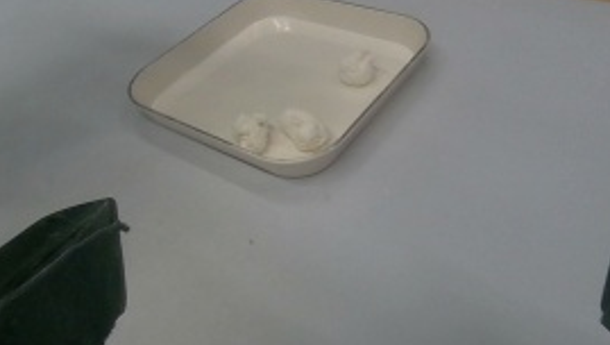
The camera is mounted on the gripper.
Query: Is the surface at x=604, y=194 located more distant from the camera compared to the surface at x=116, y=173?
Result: No.
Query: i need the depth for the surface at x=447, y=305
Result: Around 196mm.
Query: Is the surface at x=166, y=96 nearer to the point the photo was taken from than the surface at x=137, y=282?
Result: No.
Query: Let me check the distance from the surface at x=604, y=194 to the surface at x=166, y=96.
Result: Around 256mm.
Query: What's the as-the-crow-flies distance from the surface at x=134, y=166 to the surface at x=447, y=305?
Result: Around 185mm.
